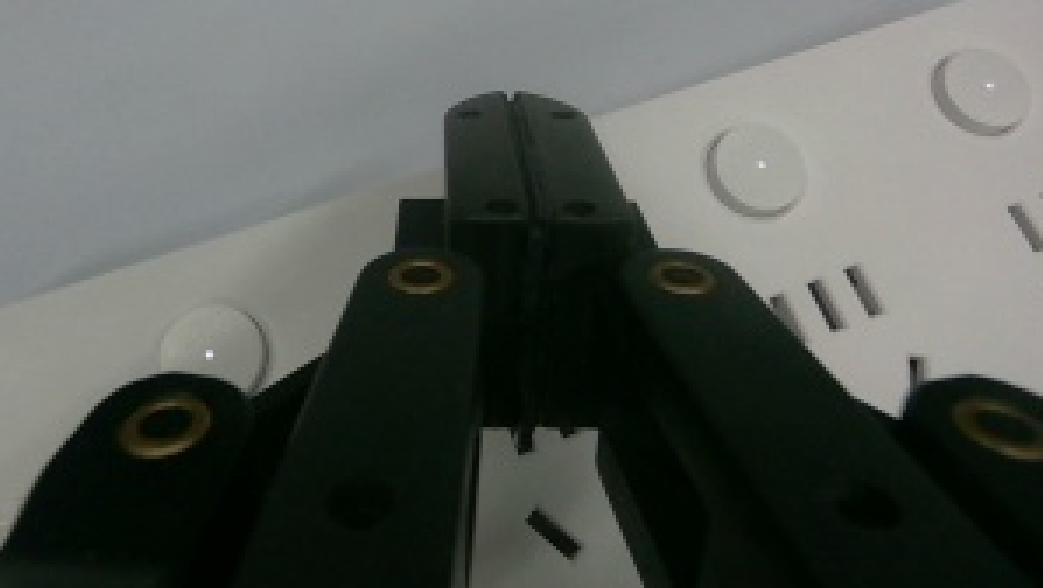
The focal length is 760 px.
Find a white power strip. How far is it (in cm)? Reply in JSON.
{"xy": [932, 173], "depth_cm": 11.8}
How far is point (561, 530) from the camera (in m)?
0.10
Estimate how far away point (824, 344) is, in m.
0.11
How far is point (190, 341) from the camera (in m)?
0.10
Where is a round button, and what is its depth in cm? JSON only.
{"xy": [981, 92], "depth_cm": 12.1}
